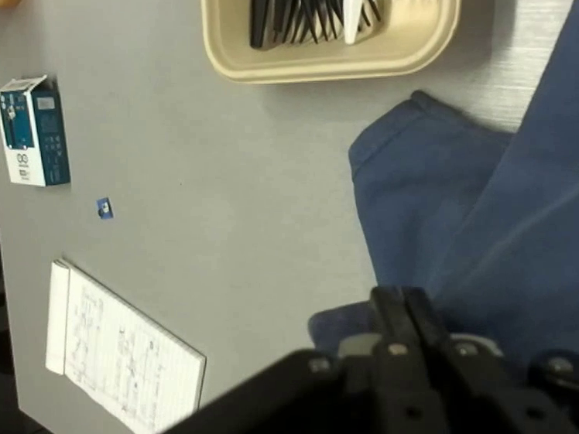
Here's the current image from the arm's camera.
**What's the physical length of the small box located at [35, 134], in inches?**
3.8 inches

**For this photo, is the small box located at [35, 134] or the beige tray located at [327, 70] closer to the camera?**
The beige tray

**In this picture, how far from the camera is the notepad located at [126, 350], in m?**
0.531 meters

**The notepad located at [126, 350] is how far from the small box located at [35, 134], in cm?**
21.1 centimeters

